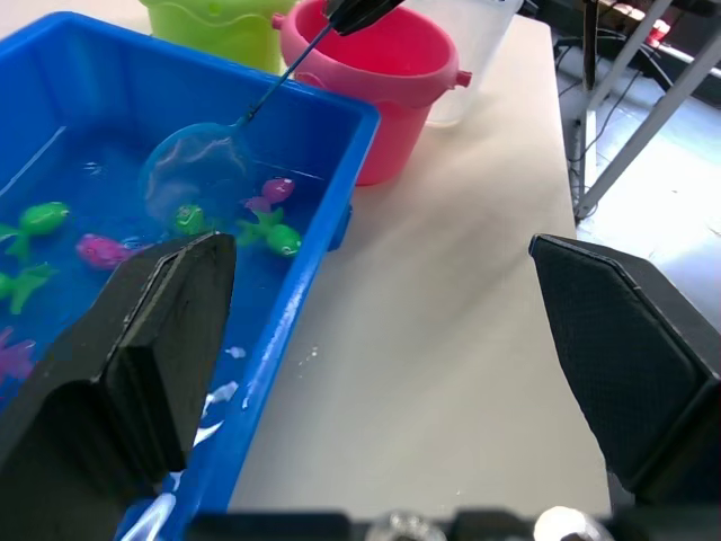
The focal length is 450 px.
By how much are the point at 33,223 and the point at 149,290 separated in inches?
8.48

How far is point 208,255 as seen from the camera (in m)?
0.079

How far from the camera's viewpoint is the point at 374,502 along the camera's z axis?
7.54 inches

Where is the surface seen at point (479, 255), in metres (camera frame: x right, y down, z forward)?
(0.084, -0.010, 0.311)

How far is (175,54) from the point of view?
0.247 metres

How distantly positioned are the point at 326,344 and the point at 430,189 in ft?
0.554

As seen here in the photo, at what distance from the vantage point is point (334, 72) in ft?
0.826

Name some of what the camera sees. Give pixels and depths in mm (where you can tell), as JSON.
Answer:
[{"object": "net", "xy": [194, 169]}, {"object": "tub", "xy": [321, 241], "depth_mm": 192}, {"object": "pink bucket", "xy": [377, 79], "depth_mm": 257}, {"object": "green bucket", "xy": [220, 25], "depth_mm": 308}]

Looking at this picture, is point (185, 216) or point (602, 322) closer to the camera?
point (602, 322)

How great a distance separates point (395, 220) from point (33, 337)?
220 mm

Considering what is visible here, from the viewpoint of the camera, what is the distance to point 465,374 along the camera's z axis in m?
0.245

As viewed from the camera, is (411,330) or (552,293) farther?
(411,330)

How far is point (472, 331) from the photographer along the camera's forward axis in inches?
10.45

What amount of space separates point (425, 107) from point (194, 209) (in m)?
0.158

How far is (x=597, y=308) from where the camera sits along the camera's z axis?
75mm

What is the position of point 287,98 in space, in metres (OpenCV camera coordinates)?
(-0.040, -0.097, 0.251)

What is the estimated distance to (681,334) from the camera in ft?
0.196

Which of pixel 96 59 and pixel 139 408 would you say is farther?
pixel 96 59
